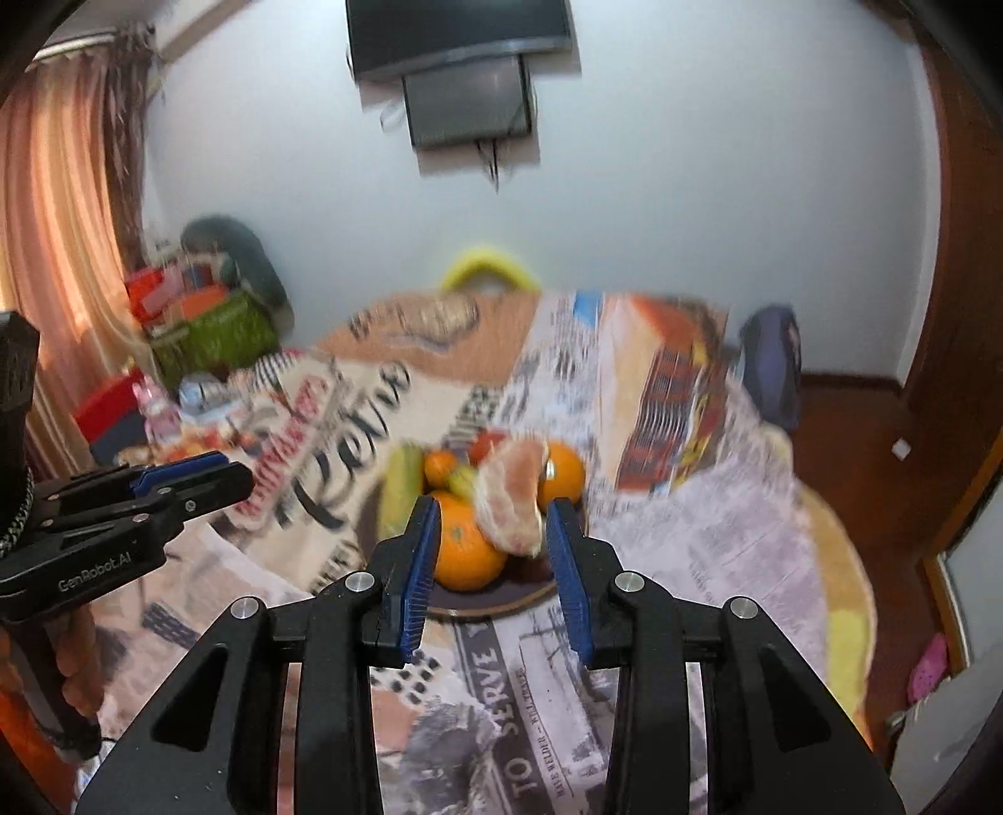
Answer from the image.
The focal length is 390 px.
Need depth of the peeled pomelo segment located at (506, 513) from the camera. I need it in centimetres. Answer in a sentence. The peeled pomelo segment located at (506, 513) is at a depth of 25.0 centimetres.
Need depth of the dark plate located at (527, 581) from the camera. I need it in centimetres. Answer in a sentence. The dark plate located at (527, 581) is at a depth of 27.0 centimetres.
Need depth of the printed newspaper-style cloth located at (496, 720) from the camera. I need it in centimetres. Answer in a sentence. The printed newspaper-style cloth located at (496, 720) is at a depth of 19.1 centimetres.
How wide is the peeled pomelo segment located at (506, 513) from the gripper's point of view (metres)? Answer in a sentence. For the peeled pomelo segment located at (506, 513), the width is 0.044 metres.
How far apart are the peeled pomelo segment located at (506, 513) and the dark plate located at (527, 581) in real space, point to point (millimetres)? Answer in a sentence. The dark plate located at (527, 581) lies at a distance from the peeled pomelo segment located at (506, 513) of about 65 millimetres.
